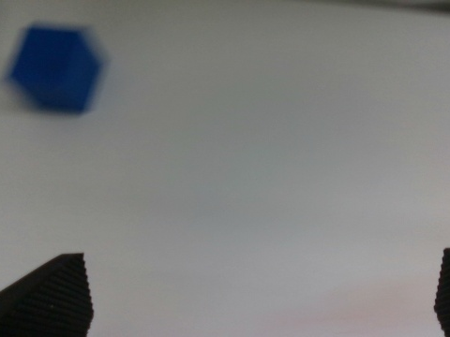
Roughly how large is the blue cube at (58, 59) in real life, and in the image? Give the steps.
Physical size ~ 7.3 cm
Edge pixels: (43, 108), (68, 28)
Size in the image = sqrt((68 - 43)**2 + (108 - 28)**2) = 84 px
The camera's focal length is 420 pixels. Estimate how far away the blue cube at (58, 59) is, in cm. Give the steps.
Depth = focal length * physical size / size in the image = 420 * 7.3 / 84 = 36.5 cm
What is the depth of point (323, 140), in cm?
35.8
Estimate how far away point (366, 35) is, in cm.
38.6
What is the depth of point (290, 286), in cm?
32.5
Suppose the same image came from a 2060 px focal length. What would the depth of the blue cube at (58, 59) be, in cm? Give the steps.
Depth = focal length * physical size / size in the image = 2060 * 7.3 / 84 = 179.0 cm
